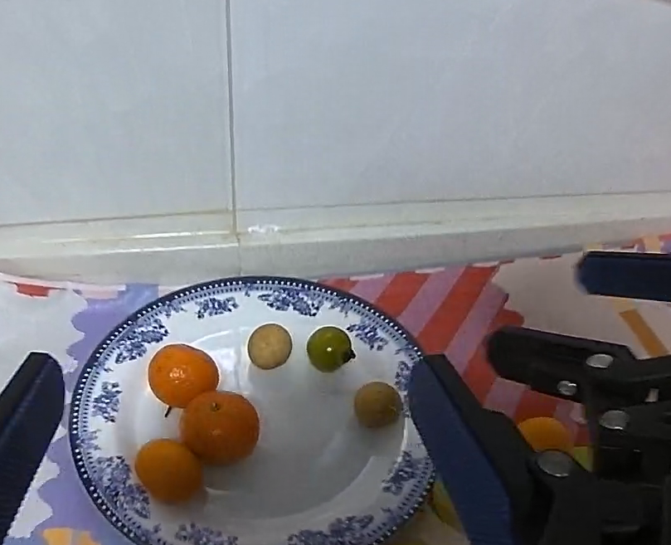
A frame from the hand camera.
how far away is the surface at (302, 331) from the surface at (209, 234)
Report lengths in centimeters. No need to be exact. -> 10 cm.
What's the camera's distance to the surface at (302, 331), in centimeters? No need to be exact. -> 34 cm.
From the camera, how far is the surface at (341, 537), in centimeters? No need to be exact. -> 23 cm.
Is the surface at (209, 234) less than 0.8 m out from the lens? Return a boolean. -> True
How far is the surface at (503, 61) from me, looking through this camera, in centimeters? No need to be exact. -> 32 cm.
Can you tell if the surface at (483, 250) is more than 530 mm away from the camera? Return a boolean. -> False
